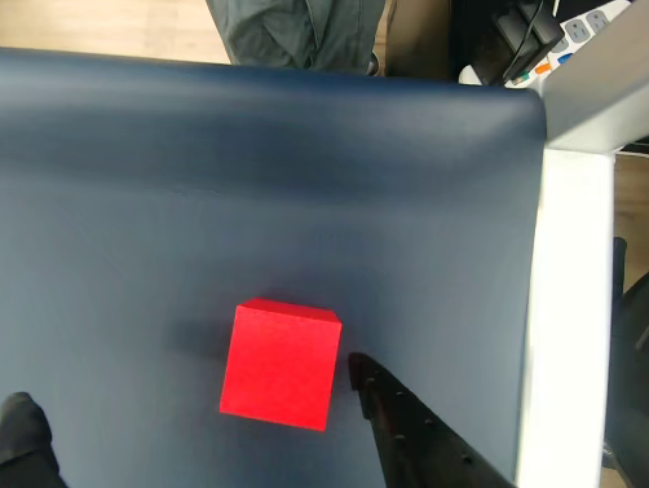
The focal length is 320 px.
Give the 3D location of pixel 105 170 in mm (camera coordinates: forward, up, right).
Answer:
(143, 35, -103)

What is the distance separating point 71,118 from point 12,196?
0.047 m

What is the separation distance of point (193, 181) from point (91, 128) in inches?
2.11

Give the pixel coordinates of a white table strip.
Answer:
(561,329)

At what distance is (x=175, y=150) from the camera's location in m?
0.146

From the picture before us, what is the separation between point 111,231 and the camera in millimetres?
143

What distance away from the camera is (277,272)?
148 mm

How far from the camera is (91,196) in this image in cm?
14.2

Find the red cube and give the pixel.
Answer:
(281, 363)

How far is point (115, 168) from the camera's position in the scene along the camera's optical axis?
0.143 m

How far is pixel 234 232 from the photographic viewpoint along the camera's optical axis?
0.484ft

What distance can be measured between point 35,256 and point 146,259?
5.4cm

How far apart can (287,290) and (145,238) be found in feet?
0.236

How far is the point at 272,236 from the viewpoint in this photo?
0.149 m

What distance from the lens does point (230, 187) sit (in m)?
0.148

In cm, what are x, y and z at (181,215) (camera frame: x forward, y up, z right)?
(14.6, 1.3, -6.8)
